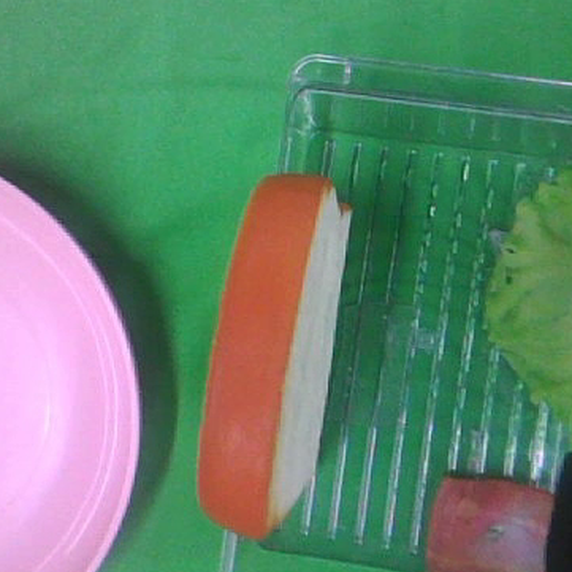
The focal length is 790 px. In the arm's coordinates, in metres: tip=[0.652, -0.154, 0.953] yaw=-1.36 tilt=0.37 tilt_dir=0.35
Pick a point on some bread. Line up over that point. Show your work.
Bread: pixel (276, 346)
Going straight down, the gripper lands at: (269, 429)
Error right in the picture ≈ 0.001 m
Error up in the picture ≈ 0.020 m
Picture right, in the arm's axes = (cos(yaw), sin(yaw)) = (cos(-1.36), sin(-1.36)) = (0.209, -0.978)
Picture up, in the arm's axes = (-sin(yaw), cos(yaw)) = (0.978, 0.209)
Move = error right × picture right + error up × picture up = 0.001 × (0.209, -0.978) + 0.020 × (0.978, 0.209) = (0.020, 0.003) m
Target = tip + move = (0.652, -0.154) + (0.020, 0.003) = (0.672, -0.151) m
Length of the move = √(0.020² + 0.003²) = 0.02022 m
Lined up before moving (within 0.02 m)? 0.02022 ≥ 0.02, so no
